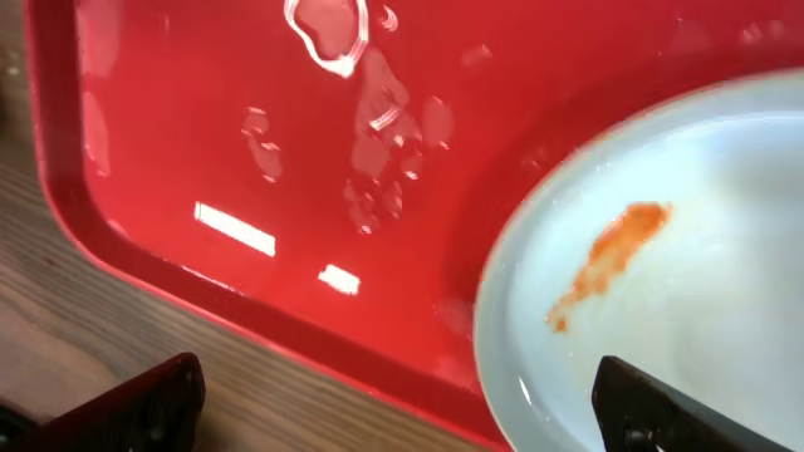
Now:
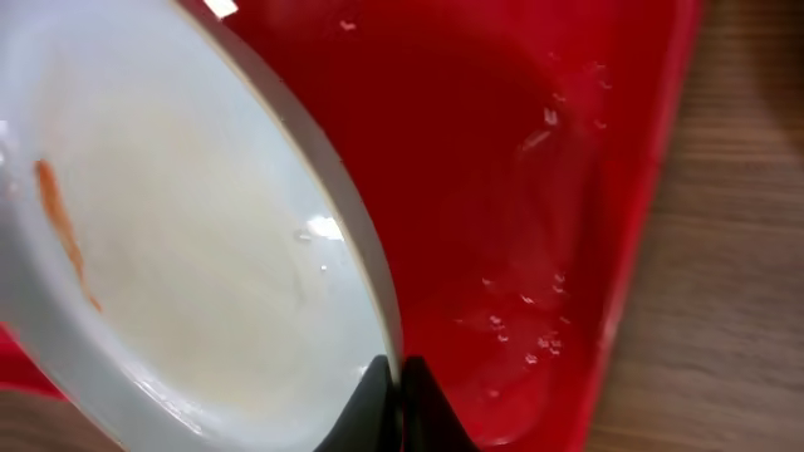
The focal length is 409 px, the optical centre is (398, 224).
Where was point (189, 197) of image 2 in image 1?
out of view
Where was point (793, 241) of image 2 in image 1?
out of view
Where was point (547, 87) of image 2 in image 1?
out of view
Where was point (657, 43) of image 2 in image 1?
out of view
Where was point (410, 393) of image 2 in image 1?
on the gripper
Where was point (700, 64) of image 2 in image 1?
out of view
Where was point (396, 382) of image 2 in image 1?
on the gripper
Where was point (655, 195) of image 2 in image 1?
out of view
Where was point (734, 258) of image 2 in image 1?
out of view
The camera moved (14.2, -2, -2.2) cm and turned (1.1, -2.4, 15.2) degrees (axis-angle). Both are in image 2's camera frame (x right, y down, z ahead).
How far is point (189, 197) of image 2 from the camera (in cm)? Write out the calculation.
In image 1: out of view, so can't triangulate
Estimated depth ~ 10.6 cm
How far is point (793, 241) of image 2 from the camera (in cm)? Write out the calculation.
In image 1: out of view, so can't triangulate
Estimated depth ~ 13.2 cm
